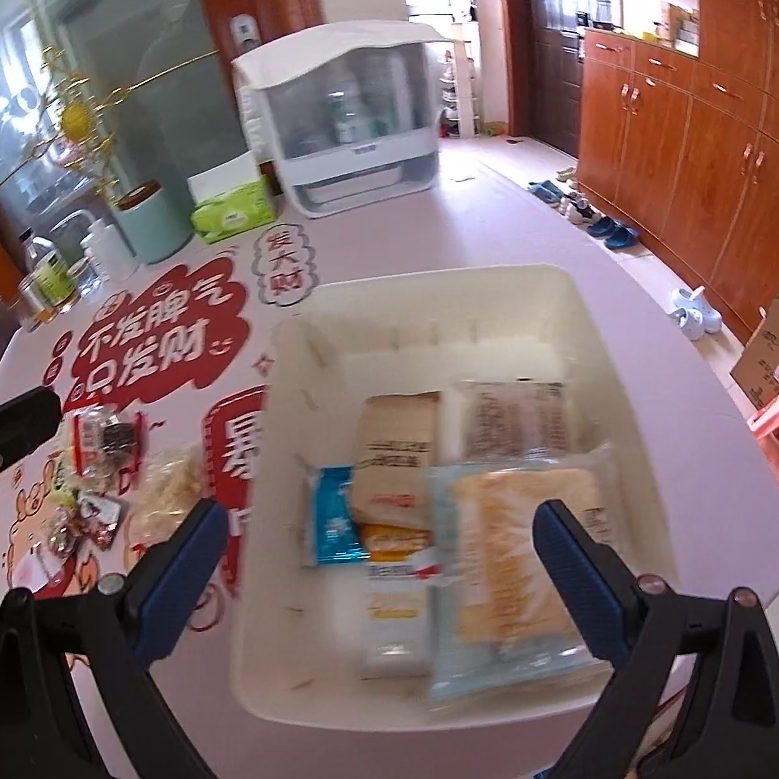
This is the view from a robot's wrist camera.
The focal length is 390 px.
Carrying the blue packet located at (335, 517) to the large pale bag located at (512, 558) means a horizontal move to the right in the frame.
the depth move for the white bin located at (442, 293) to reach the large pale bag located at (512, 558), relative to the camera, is closer
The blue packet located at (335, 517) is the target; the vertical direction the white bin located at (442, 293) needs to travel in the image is down.
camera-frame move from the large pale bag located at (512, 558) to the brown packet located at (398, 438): 2.1 inches to the left, 2.0 inches up and 4.5 inches forward
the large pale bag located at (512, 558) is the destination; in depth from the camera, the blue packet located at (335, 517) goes closer
